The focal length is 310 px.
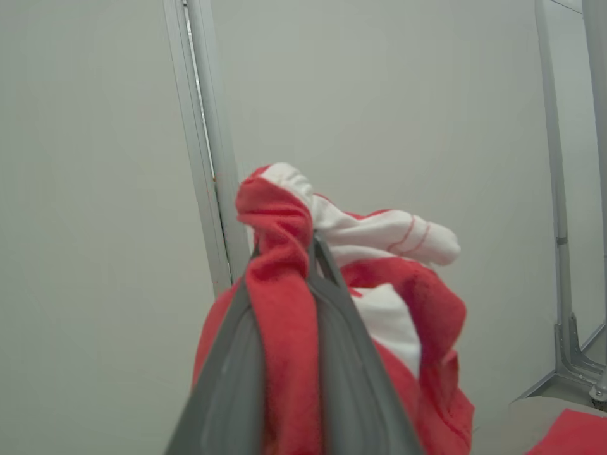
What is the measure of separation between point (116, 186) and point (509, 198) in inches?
36.11

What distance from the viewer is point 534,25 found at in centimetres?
84.6

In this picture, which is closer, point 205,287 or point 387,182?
point 205,287

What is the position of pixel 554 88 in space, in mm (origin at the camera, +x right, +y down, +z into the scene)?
(726, -402, 863)

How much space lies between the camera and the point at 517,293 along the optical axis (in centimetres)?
86.3

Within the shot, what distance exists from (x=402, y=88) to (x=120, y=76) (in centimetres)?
53.0

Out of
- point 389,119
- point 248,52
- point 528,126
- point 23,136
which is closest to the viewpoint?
point 23,136

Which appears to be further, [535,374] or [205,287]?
[535,374]

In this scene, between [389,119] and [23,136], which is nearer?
[23,136]

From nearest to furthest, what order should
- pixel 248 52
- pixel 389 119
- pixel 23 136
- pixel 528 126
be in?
pixel 23 136 → pixel 248 52 → pixel 389 119 → pixel 528 126

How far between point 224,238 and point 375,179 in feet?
1.06

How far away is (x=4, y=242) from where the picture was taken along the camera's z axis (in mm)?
360

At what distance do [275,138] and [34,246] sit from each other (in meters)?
0.38

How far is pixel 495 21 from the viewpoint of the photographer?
0.77 metres

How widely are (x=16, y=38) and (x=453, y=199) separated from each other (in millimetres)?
833

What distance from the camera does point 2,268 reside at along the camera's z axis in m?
0.36

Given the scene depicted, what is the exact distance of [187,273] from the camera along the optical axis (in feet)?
1.52

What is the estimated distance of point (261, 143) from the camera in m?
0.51

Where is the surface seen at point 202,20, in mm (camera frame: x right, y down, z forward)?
(-159, -326, 466)

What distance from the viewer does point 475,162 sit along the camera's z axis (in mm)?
765

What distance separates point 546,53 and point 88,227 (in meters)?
1.20

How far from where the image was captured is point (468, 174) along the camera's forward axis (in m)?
0.75

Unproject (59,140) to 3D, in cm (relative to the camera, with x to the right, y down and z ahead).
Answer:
(-32.2, -11.5, 38.8)
